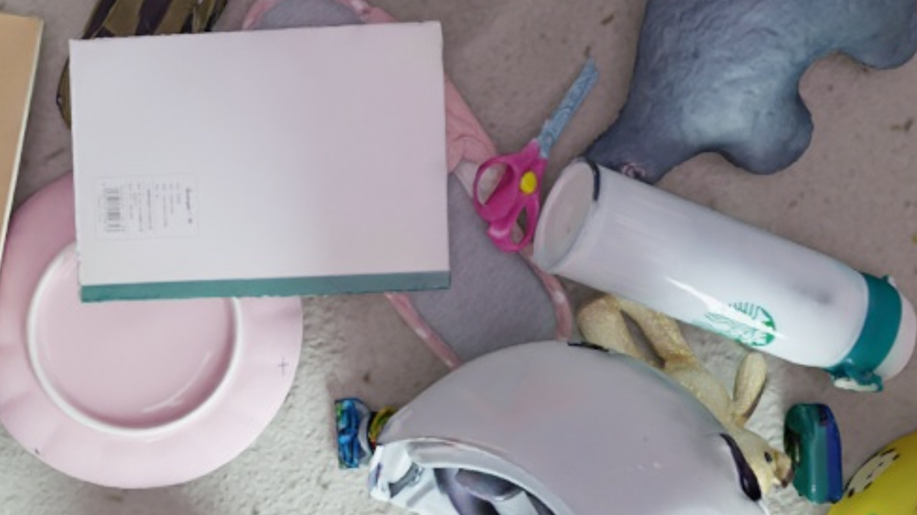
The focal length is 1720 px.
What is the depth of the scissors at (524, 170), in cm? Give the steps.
Edge pixels: (587, 59), (508, 252)
Actual size across the view: about 11.9 cm
Apparent size = sqrt((587 - 508)^2 + (252 - 59)^2) = 209 px
Depth = focal length * actual size / apparent size = 1720 * 11.9 / 209 = 97.9 cm
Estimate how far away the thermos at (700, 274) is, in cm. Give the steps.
Edge pixels: (543, 207), (914, 351)
Actual size across the view: about 22.5 cm
Apparent size = sqrt((914 - 543)^2 + (351 - 207)^2) = 398 px
Depth = focal length * actual size / apparent size = 1720 * 22.5 / 398 = 97.2 cm
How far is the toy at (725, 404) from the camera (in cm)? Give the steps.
Edge pixels: (583, 305), (790, 483)
Actual size across the view: about 15.8 cm
Apparent size = sqrt((790 - 583)^2 + (483 - 305)^2) = 273 px
Depth = focal length * actual size / apparent size = 1720 * 15.8 / 273 = 99.5 cm
